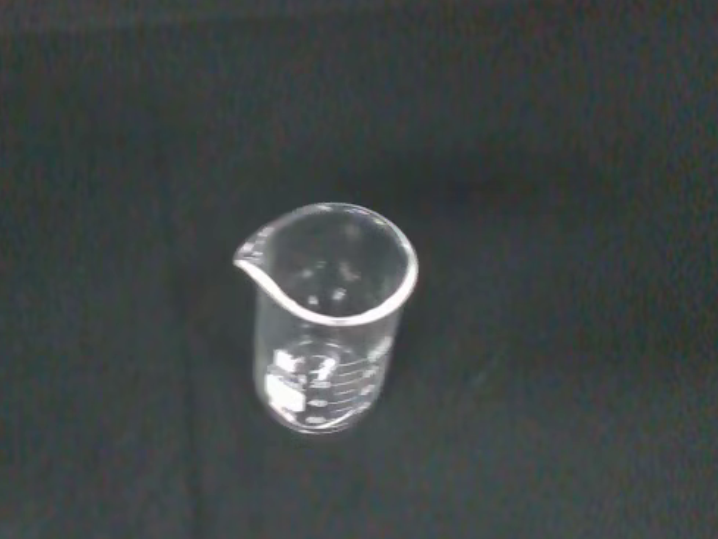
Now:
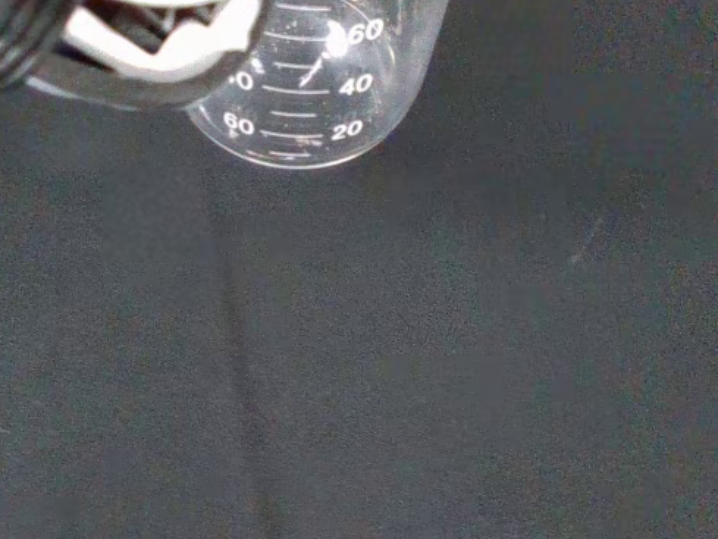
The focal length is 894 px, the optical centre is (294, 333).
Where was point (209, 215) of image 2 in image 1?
[181, 352]
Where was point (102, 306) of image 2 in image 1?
[93, 425]
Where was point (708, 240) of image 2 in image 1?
[603, 356]
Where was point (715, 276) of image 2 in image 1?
[609, 386]
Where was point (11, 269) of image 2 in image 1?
[25, 400]
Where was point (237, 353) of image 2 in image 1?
[197, 458]
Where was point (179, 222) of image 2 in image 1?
[158, 359]
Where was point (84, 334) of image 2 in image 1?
[77, 447]
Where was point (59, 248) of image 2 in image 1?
[63, 383]
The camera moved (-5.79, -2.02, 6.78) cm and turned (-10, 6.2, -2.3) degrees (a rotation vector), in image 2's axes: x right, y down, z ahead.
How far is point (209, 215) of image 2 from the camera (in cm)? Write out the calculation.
In image 1: (181, 352)
Lens distortion: small
With the camera's turn undone = (181, 352) rotated by (10, -6.2, 2.3) degrees = (81, 187)
Parallax in x = 81 - 209 = -128 px
Pixels from centre = 81 - 294 = -213 px
Depth = (focal length * move right - pixels from centre * move ahead) / parallax = (894 * (-5.79) - (-213) * 6.78) / (-128) = (-5176.26 - (-1444.14)) / (-128) = -3732.12 / (-128) = 29.2 cm
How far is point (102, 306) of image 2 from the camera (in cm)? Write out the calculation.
In image 1: (93, 425)
Lens distortion: small
With the camera's turn undone = (93, 425) rotated by (10, -6.2, 2.3) degrees = (-12, 258)
Parallax in x = -12 - 102 = -114 px
Pixels from centre = -12 - 294 = -306 px
Depth = (focal length * move right - pixels from centre * move ahead) / parallax = (894 * (-5.79) - (-306) * 6.78) / (-114) = (-5176.26 - (-2074.68)) / (-114) = -3101.58 / (-114) = 27.2 cm
